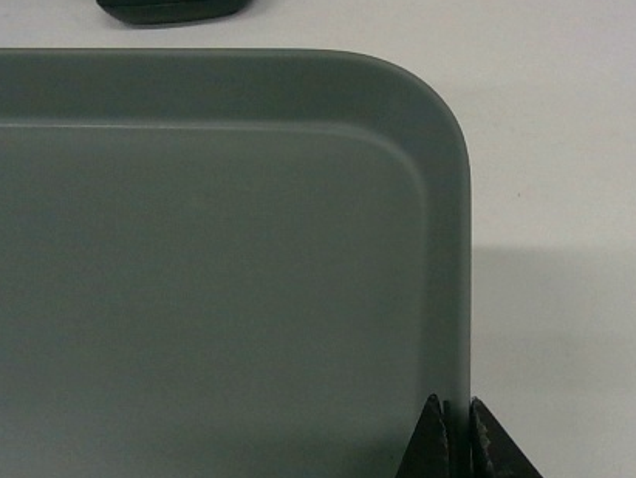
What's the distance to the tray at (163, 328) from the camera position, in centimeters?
Depth: 12.5 cm.
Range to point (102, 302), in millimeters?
Roughly 131 mm.
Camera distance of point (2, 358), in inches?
About 5.0 in.
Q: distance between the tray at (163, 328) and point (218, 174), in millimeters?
41 mm
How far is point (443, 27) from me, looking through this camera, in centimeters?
35.3 cm or so.
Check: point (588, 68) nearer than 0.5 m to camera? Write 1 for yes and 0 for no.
1
